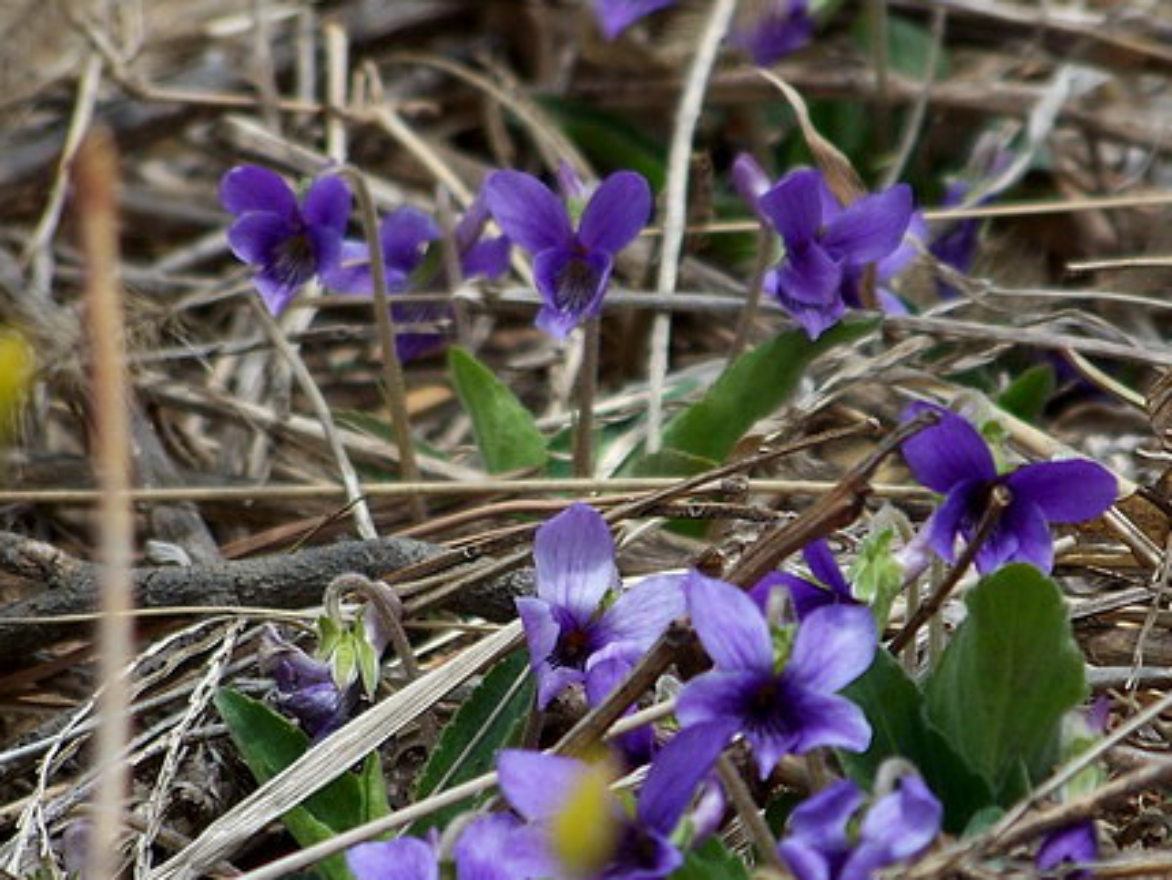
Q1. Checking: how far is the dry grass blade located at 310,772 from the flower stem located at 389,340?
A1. They're about 2.6 inches apart.

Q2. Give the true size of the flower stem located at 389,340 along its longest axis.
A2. I'd say 1.6 inches.

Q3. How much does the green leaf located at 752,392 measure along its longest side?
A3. Somewhere around 1.3 inches.

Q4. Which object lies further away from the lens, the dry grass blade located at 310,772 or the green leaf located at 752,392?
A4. Probably the green leaf.

